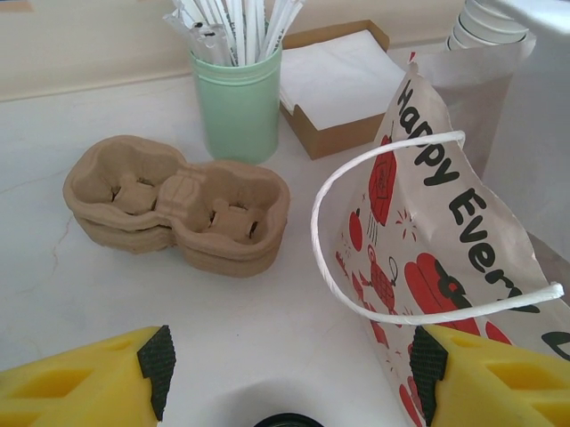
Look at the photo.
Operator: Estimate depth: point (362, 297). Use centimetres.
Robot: ~34.0 cm
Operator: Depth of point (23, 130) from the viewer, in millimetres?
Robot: ~500 mm
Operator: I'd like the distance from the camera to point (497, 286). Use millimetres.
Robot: ~150 mm
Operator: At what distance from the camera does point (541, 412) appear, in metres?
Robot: ~0.057 m
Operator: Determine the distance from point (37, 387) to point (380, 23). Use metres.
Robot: ~0.721 m
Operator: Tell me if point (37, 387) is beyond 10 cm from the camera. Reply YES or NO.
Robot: NO
